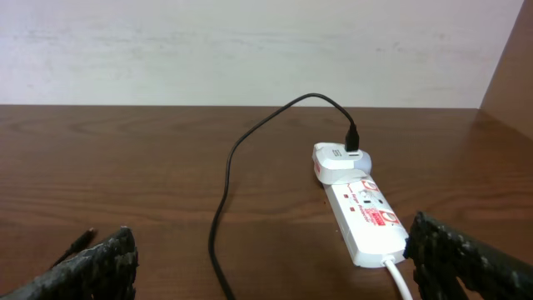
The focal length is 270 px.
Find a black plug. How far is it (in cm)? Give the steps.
Position in the image: (352, 136)
Opposite edges: (351, 151), (353, 123)
Span in pixels = sqrt((353 - 351)**2 + (151 - 123)**2) = 28 px
Real span ~ 3.6 cm
Distance = focal length * real span / span in pixels = 270 * 3.6 / 28 = 34.7 cm
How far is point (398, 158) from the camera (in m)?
0.445
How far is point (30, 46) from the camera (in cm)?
53.5
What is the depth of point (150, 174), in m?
0.393
